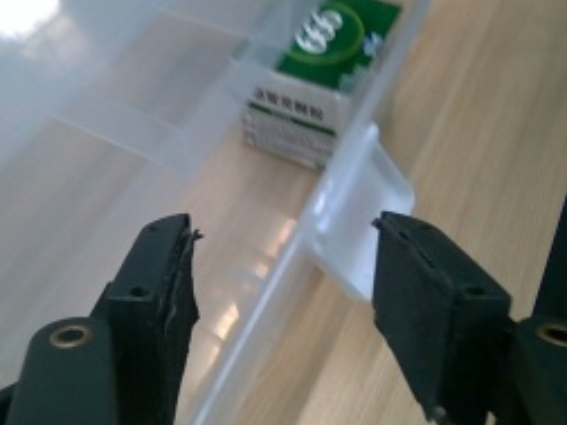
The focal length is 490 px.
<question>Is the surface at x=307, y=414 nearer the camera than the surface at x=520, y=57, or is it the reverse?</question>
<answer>In this photo, of the surface at x=307, y=414 and the surface at x=520, y=57, the one closer to the camera is the surface at x=307, y=414.</answer>
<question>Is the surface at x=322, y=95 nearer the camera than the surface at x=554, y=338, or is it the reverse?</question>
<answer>In this photo, of the surface at x=322, y=95 and the surface at x=554, y=338, the one closer to the camera is the surface at x=554, y=338.</answer>
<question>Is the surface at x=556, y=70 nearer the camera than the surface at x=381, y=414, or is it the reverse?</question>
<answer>In this photo, of the surface at x=556, y=70 and the surface at x=381, y=414, the one closer to the camera is the surface at x=381, y=414.</answer>
